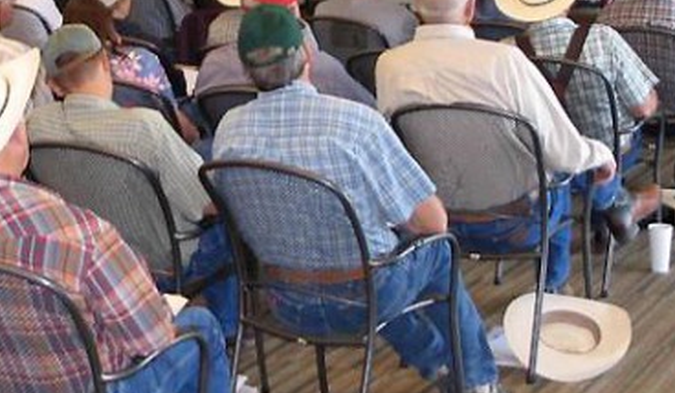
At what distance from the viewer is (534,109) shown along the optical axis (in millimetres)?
5363

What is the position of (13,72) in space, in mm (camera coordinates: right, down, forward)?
(-704, -269, 3900)

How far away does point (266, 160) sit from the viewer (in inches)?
169

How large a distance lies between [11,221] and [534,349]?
232 centimetres

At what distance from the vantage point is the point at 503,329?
223 inches

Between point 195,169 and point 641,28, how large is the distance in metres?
2.55

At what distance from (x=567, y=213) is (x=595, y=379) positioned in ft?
1.73

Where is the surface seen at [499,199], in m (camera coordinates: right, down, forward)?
(0.47, 0.01, 5.30)

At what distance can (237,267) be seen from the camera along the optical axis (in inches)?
179

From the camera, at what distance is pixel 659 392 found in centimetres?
538

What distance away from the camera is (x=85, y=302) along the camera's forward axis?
11.8 ft

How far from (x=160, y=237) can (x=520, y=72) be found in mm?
1284

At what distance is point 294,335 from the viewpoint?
455 cm

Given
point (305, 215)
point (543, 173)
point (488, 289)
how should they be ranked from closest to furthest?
point (305, 215)
point (543, 173)
point (488, 289)

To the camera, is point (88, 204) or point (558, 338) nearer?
point (88, 204)

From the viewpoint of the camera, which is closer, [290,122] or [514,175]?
[290,122]

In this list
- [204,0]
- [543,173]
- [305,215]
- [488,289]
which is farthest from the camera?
[204,0]

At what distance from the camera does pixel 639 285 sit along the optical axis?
6.50 meters

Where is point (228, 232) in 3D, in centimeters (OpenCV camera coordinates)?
(-27, 9, 448)

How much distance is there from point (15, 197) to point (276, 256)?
3.34 ft

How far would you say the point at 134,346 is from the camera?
12.0ft

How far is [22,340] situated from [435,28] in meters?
2.42

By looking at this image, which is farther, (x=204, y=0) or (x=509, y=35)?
(x=204, y=0)
